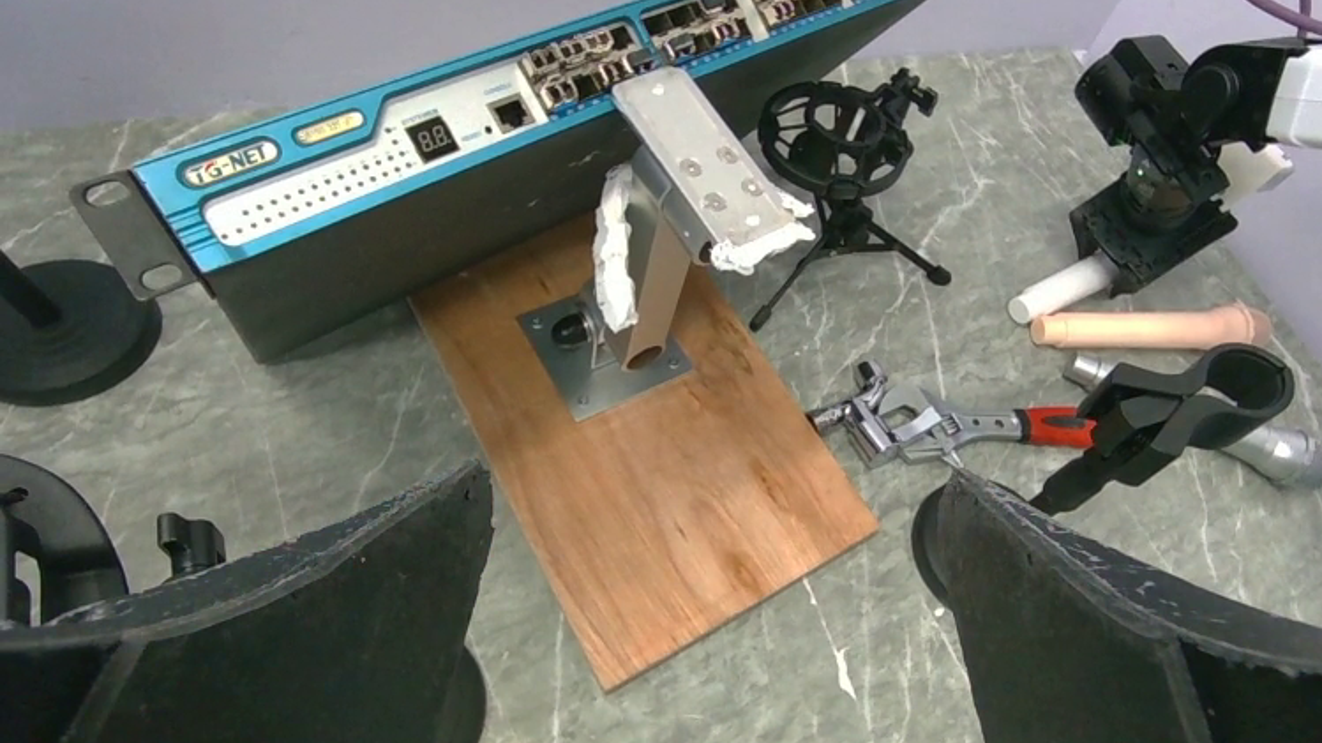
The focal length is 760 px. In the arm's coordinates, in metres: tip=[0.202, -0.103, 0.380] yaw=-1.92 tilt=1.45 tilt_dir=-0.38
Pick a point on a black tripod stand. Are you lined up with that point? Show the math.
Black tripod stand: at (833, 138)
Going straight down, the gripper lands at: (601, 739)
Offset right in the picture ≈ 0.092 m
Offset up in the picture ≈ 0.307 m
Picture right, in the arm's axes = (cos(yaw), sin(yaw)) = (cos(-1.92), sin(-1.92)) = (-0.342, -0.940)
Picture up, in the arm's axes = (-sin(yaw), cos(yaw)) = (0.940, -0.342)
Move = offset right × picture right + offset up × picture up = 0.092 × (-0.342, -0.940) + 0.307 × (0.940, -0.342) = (0.257, -0.191) m
New position = tip + move = (0.202, -0.103) + (0.257, -0.191) = (0.459, -0.294) m
Distance to move = √(0.257² + (-0.191)²) = 0.320 m
Lined up (within 0.02 m)? 0.320 ≥ 0.02, so no
